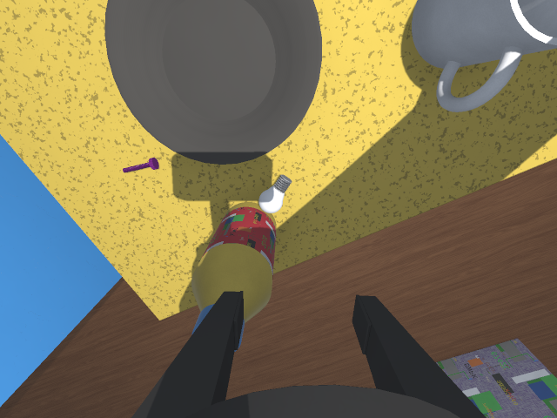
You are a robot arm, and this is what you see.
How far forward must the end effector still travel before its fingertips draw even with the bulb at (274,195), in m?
Estimated 0.158 metres.
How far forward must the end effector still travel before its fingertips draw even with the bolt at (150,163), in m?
Estimated 0.168 metres.
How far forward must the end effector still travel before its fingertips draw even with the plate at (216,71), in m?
Estimated 0.172 metres.
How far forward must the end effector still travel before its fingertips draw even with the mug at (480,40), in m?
Estimated 0.097 metres.
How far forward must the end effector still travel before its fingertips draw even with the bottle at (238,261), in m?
Estimated 0.069 metres.
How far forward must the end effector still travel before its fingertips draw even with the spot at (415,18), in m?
Estimated 0.165 metres.
